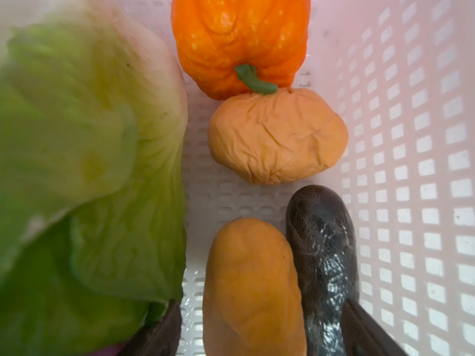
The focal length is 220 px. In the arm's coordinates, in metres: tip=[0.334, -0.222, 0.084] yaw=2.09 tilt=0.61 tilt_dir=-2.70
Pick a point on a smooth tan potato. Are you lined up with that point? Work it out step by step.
Smooth tan potato: pixel (252, 301)
Spot straight below the gripper: (257, 307)
Gap right in the image ~ -0.002 m
Gap up in the image ~ 0.002 m
Image right, in the arm's axes = (cos(yaw), sin(yaw)) = (cos(2.09), sin(2.09)) = (-0.496, 0.868)
Image up, in the arm's axes = (-sin(yaw), cos(yaw)) = (-0.868, -0.496)
Move = gap right * image right + gap up * image up = -0.002 * (-0.496, 0.868) + 0.002 * (-0.868, -0.496) = (-0.001, -0.003) m
Target = tip + move = (0.334, -0.222) + (-0.001, -0.003) = (0.333, -0.225) m
Distance to move = sqrt((-0.001)**2 + (-0.003)**2) = 0.003 m
Lined up (within 0.02 m)? 0.003 < 0.02, so yes
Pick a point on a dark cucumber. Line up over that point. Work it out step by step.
Dark cucumber: pixel (321, 246)
Spot straight below the gripper: (257, 307)
Gap right in the image ~ 0.038 m
Gap up in the image ~ 0.024 m
Image right, in the arm's axes = (cos(yaw), sin(yaw)) = (cos(2.09), sin(2.09)) = (-0.496, 0.868)
Image up, in the arm's axes = (-sin(yaw), cos(yaw)) = (-0.868, -0.496)
Move = gap right * image right + gap up * image up = 0.038 * (-0.496, 0.868) + 0.024 * (-0.868, -0.496) = (-0.040, 0.021) m
Target = tip + move = (0.334, -0.222) + (-0.040, 0.021) = (0.294, -0.201) m
Distance to move = sqrt((-0.040)**2 + 0.021**2) = 0.045 m
Lined up before the move (within 0.02 m)? 0.045 >= 0.02, so no
